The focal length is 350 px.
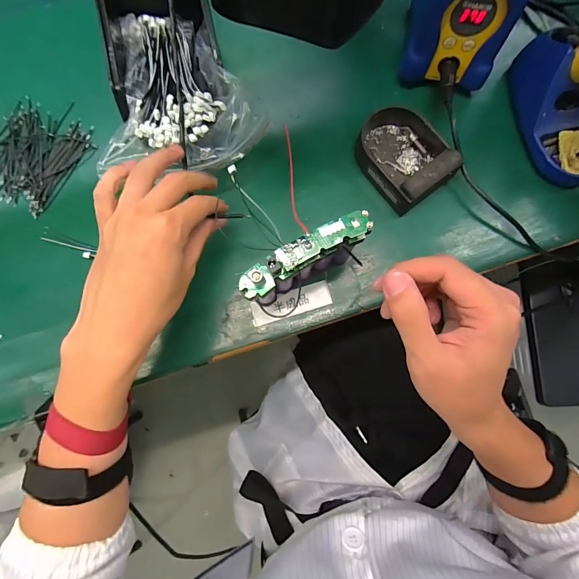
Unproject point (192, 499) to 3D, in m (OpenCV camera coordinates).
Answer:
(-0.302, 0.657, 1.077)

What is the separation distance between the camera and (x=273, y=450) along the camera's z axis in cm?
50.1

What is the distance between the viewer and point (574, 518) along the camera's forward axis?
0.274 metres

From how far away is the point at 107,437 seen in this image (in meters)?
0.257

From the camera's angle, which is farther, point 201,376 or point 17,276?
point 201,376

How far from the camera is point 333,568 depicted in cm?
26.7

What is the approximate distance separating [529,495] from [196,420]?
1.045m

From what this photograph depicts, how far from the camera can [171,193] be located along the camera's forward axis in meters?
0.273

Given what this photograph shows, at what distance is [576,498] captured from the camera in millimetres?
278

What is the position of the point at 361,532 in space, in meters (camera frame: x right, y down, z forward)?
(0.062, 0.210, 0.293)

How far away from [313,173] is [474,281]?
239 mm

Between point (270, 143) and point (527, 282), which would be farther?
point (527, 282)

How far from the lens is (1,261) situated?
1.230 ft

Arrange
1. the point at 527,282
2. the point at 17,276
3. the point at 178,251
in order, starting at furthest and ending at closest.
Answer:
the point at 527,282
the point at 17,276
the point at 178,251

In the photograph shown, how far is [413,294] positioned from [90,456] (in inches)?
9.83

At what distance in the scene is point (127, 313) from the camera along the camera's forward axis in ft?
0.790

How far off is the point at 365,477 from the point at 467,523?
119mm

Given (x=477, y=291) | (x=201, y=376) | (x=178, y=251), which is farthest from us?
(x=201, y=376)

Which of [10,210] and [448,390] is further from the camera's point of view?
[10,210]

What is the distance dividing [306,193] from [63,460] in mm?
320

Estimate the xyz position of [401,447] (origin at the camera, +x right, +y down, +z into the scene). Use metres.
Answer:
(0.138, 0.194, 0.418)

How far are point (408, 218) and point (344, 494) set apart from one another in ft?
1.125

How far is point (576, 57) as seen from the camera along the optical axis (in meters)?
0.329
